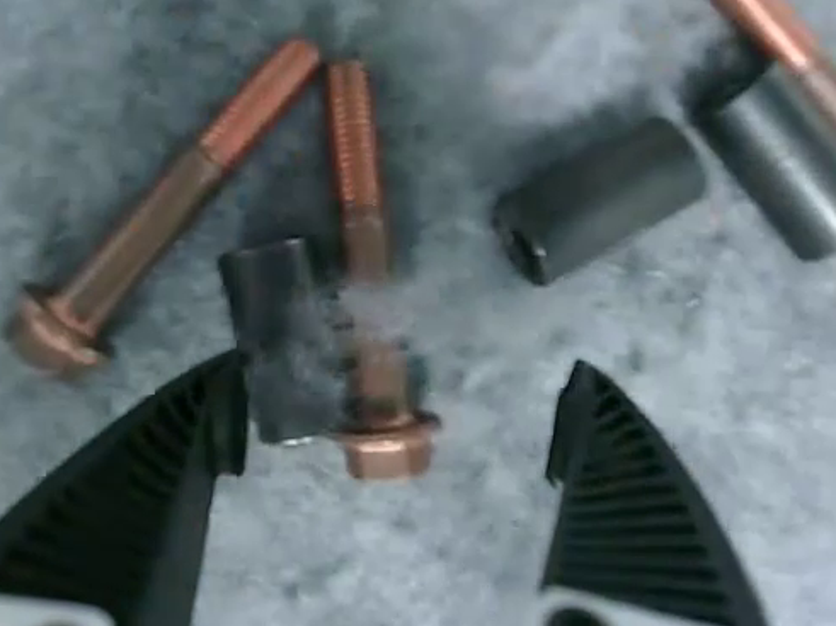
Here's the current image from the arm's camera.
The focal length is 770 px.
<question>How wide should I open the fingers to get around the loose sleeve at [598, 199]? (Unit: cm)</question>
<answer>1.8cm</answer>
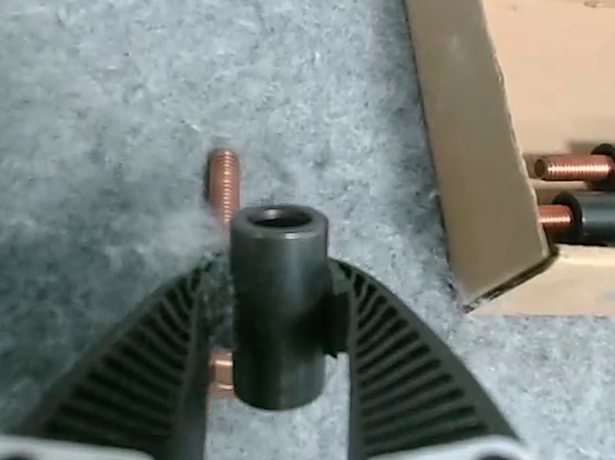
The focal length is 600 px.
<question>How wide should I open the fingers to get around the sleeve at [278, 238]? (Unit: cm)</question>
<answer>1.7cm</answer>
